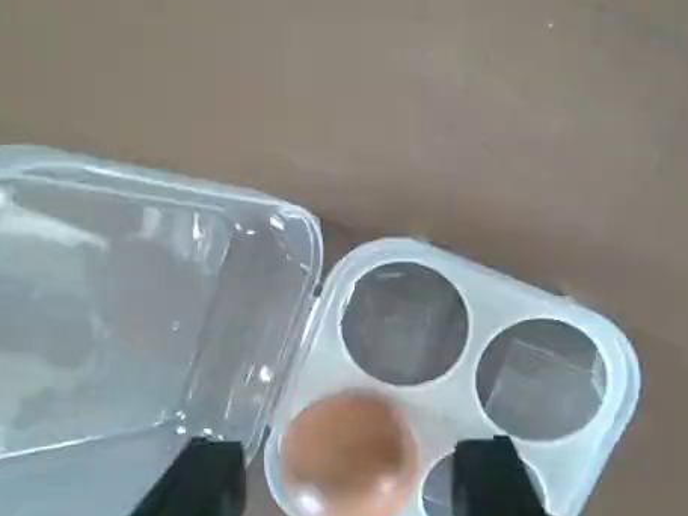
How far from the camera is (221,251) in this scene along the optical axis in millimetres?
183

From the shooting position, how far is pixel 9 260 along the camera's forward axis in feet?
0.412

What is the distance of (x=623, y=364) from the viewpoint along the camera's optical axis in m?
0.170

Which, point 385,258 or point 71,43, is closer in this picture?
point 385,258

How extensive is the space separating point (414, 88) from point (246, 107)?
6.0 centimetres

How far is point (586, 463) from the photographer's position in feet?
0.582

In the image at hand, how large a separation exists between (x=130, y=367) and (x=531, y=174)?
0.145 m

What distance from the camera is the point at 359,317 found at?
0.641ft

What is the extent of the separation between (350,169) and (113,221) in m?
0.090

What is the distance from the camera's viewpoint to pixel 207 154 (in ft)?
0.718

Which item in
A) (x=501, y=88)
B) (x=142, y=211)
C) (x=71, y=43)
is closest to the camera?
(x=142, y=211)

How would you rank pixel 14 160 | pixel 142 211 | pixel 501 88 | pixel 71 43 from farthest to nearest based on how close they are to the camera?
pixel 71 43, pixel 501 88, pixel 142 211, pixel 14 160

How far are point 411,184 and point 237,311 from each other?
0.074 metres

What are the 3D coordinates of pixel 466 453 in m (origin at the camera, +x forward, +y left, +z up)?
(0.121, -0.026, -0.042)

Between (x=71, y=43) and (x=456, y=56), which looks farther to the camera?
(x=71, y=43)

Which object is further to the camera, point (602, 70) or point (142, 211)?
point (602, 70)

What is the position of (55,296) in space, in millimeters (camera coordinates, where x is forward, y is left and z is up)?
(144, 69, -9)

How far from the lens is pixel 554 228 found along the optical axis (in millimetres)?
200

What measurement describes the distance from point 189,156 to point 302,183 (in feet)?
0.143

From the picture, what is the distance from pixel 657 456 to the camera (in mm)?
205

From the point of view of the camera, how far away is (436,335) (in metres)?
0.196

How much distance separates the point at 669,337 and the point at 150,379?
0.580ft

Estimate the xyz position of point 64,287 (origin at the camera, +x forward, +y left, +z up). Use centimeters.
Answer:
(14.5, 6.7, -0.7)
